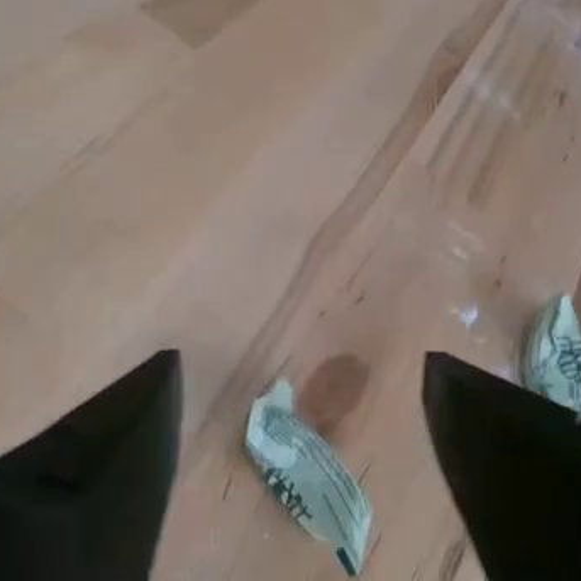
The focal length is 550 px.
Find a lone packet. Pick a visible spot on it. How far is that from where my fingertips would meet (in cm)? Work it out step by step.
Where the fingertips would meet: pixel (310, 372), depth ≈ 10.9 cm
Lone packet: pixel (304, 476), depth ≈ 14.9 cm
Ahead = object depth - fingertip depth = 14.9 - 10.9 = 4.0 cm
Right of the fingertips ≈ 0.2 cm
Down from the fingertips ≈ 3.5 cm
Total distance = √(ahead² + right² + down²) = √(4.0² + 0.2² + 3.5²) = 5.3 cm
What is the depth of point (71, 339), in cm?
15.6
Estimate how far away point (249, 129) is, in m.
0.212
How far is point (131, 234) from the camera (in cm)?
17.7
